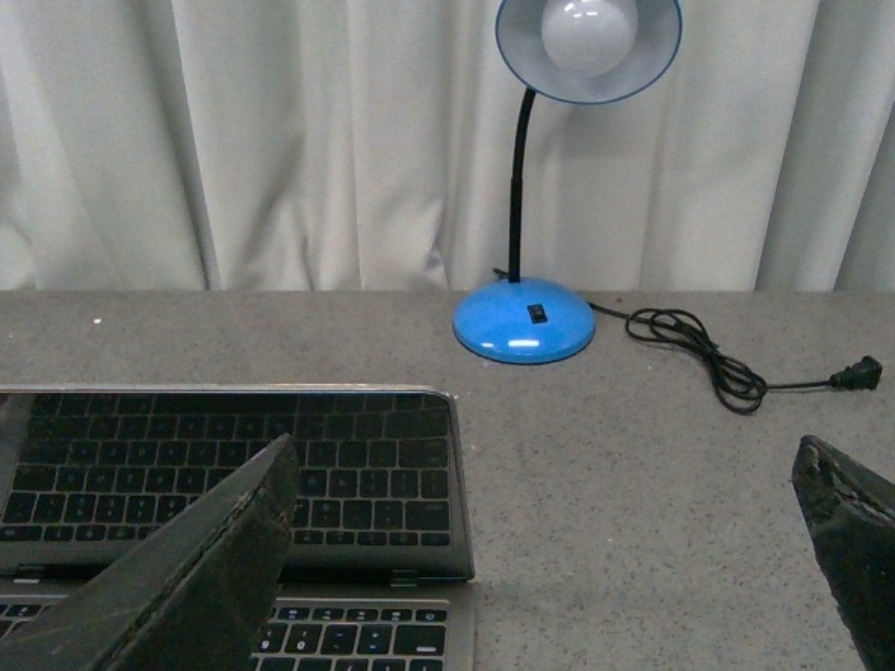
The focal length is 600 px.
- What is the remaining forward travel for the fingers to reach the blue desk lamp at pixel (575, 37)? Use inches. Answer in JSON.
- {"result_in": 13.0}
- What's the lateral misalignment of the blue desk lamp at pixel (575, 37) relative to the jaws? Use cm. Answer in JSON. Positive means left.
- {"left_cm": -4.7}
